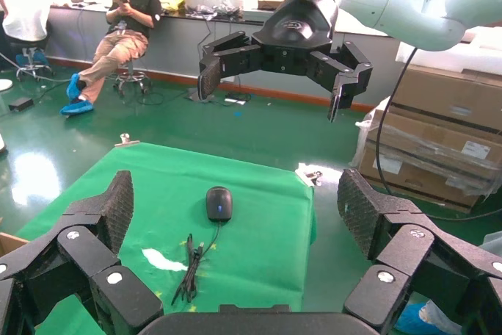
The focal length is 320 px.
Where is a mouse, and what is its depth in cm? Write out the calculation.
Location: (219, 203)
Edge pixels: (219, 186), (219, 222)
Size in the image = 222 − 186 = 36 px
Real size ≈ 7.9 cm
Distance = focal length × real size / size in the image = 320 × 7.9 / 36 = 70.2 cm
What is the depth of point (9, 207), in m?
1.97
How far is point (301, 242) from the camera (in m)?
0.66
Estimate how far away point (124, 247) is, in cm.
63.4
